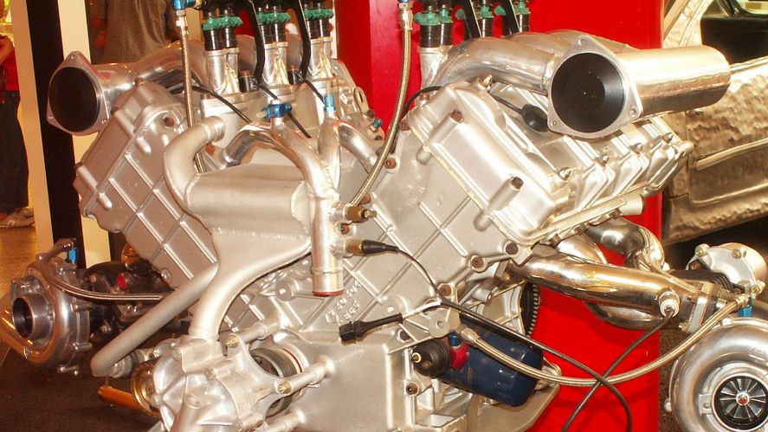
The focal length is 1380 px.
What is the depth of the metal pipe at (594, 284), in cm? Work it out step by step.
Edges: (515, 265), (681, 303)
Real span: about 20.1 cm
Span in the image = sqrt((681 - 515)^2 + (303 - 265)^2) = 170 px
Distance = focal length * real span / span in the image = 1380 * 20.1 / 170 = 163.2 cm
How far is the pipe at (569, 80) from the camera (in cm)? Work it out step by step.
Edges: (438, 69), (717, 101)
Real span: about 34.2 cm
Span in the image = sqrt((717 - 438)^2 + (101 - 69)^2) = 281 px
Distance = focal length * real span / span in the image = 1380 * 34.2 / 281 = 168.0 cm
